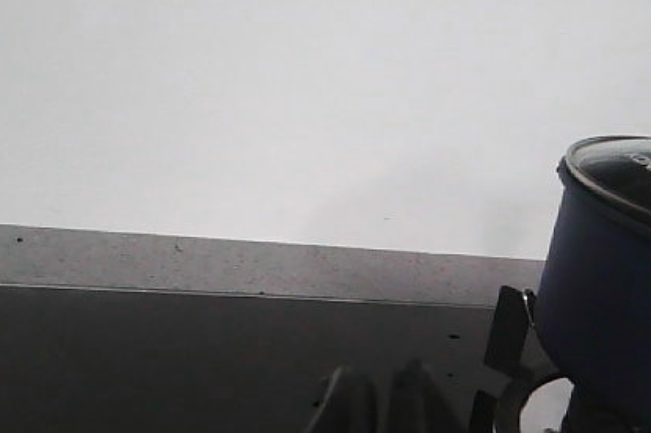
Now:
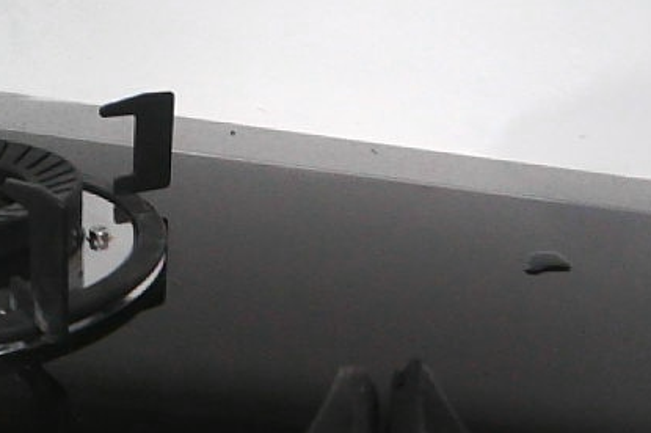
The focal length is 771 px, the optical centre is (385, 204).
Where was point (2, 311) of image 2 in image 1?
out of view
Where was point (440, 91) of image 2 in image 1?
[242, 184]
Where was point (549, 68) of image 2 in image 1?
[349, 157]
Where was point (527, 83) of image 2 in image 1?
[329, 173]
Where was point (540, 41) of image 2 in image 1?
[338, 133]
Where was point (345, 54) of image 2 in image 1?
[140, 152]
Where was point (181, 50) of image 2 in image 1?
out of view
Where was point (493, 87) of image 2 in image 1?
[296, 177]
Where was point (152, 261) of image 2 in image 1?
out of view
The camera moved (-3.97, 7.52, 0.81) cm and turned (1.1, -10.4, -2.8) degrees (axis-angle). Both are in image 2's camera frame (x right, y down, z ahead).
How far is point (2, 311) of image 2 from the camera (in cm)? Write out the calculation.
Match in image 1: out of view, so can't triangulate
Depth by eye: about 27.9 cm
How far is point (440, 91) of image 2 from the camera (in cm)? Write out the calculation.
Match in image 1: (242, 184)
Lens distortion: small
Without the rotation = (242, 184) rotated by (-1.1, 10.4, 2.8) degrees = (384, 196)
Disparity in y = 196 - 91 = 105 px
Pixels from centre = 196 - 204 = -8 px
Depth = (focal length * move down - pixels from centre * move ahead) / disparity = (771 * 7.52 - (-8) * 0.81) / 105 = (5797.92 - (-6.48)) / 105 = 5804.4 / 105 = 55.3 cm
